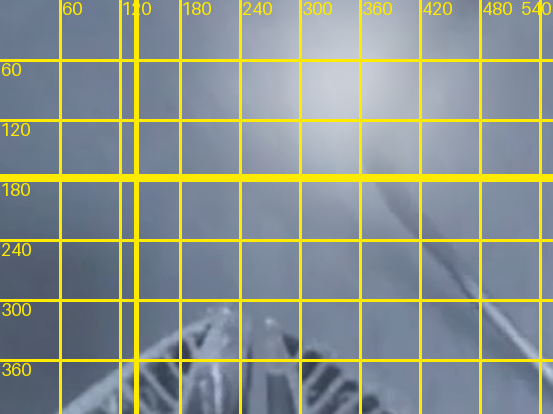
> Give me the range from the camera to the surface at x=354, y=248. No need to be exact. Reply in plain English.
The surface at x=354, y=248 sits 213 mm from the camera.
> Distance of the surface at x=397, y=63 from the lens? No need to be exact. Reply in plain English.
The depth of the surface at x=397, y=63 is 226 mm.
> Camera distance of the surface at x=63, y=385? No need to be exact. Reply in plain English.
Measured from the camera, the surface at x=63, y=385 is 210 mm away.
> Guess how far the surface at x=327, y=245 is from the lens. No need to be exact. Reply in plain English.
Relative to the camera, the surface at x=327, y=245 sits at a depth of 213 mm.
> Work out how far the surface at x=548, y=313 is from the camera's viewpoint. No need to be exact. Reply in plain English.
The surface at x=548, y=313 appears at a camera distance of 205 mm.
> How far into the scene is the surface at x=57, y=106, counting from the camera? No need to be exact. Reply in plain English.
The distance between the lens and the surface at x=57, y=106 is 230 mm.
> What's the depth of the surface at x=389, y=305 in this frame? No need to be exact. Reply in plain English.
The distance between the lens and the surface at x=389, y=305 is 207 mm.
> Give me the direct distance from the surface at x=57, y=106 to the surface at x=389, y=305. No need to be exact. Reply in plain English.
The estimated distance from the surface at x=389, y=305 to the surface at x=57, y=106 is 99 mm.
